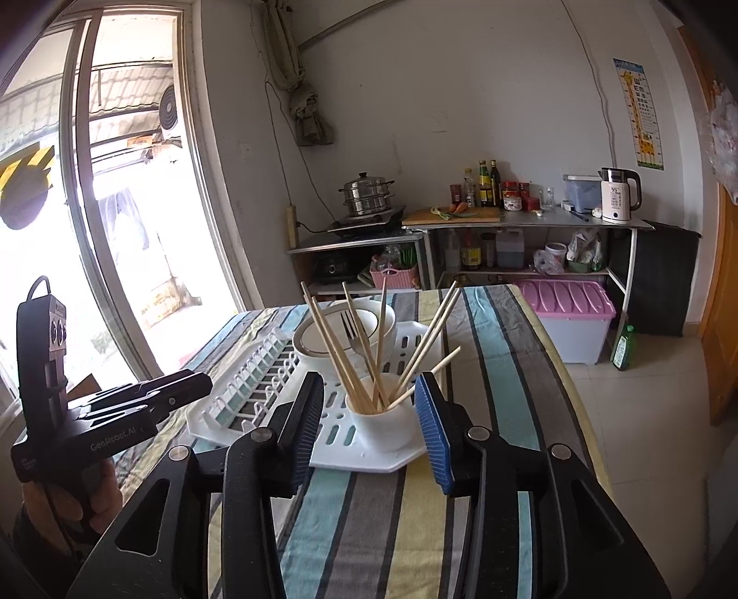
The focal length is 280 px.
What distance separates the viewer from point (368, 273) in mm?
1481

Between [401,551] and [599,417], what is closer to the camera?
[401,551]

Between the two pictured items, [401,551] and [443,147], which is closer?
[401,551]

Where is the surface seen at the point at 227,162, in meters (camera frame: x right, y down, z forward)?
(-0.645, -0.679, 1.070)

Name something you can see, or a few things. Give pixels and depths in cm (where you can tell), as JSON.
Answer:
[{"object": "metal fork", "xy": [353, 330]}, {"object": "pink-lidded bin", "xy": [565, 318], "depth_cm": 104.1}, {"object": "striped tablecloth", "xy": [378, 530], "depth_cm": 20.5}, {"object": "white utensil cup", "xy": [385, 419], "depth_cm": 25.8}]

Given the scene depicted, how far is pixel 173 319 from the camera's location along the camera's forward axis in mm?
3004

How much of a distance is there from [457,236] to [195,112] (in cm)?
148.6

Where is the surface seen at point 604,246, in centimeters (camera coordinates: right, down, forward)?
(128.7, -34.0, 111.3)

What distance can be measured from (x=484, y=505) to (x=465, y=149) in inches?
64.47

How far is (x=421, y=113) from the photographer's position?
129.9 centimetres

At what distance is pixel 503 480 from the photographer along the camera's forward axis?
59mm

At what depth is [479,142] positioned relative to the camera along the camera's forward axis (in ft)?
4.120

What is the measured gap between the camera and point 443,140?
1.331 metres

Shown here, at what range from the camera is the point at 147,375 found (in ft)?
2.867

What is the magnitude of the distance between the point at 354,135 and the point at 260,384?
5.187 ft

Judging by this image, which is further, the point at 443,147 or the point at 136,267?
the point at 136,267

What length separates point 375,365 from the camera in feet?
1.026

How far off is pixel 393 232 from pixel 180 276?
295.4 centimetres
